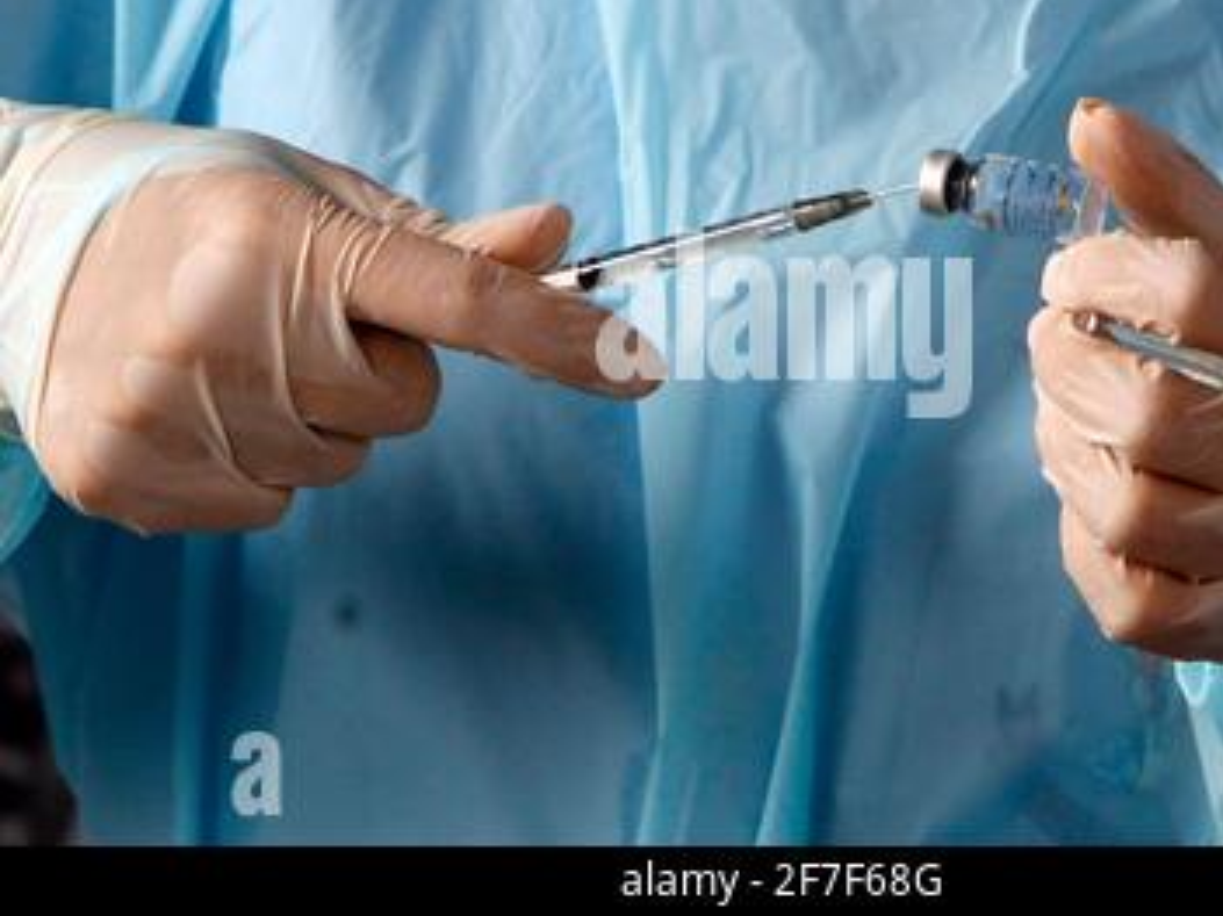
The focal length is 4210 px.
Question: depth from camera for the vaccine vial at <1015, 196>
(in millimetres) Number only.
Answer: 894

Question: How much distance separates the camera from the syringe at <709, 242>? (in millimetres) Number only.
Answer: 905

Question: Need depth of the point at <385, 485> from the camera. (in millimetres) Number only.
Answer: 955

Question: Is distance camera to the point at <750, 527> smaller than 700 millimeters?
Answer: Nope

Question: distance camera the point at <88, 545>
(in millimetres) Number only.
Answer: 984

